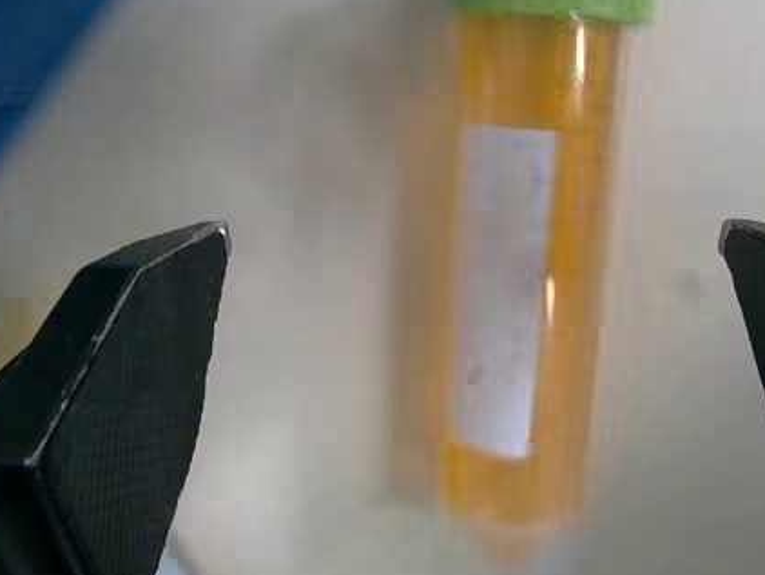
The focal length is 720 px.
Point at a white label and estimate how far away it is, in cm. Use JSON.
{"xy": [508, 162], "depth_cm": 11.8}
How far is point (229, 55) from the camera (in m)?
0.136
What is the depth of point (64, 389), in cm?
6.0
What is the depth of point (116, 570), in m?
0.065
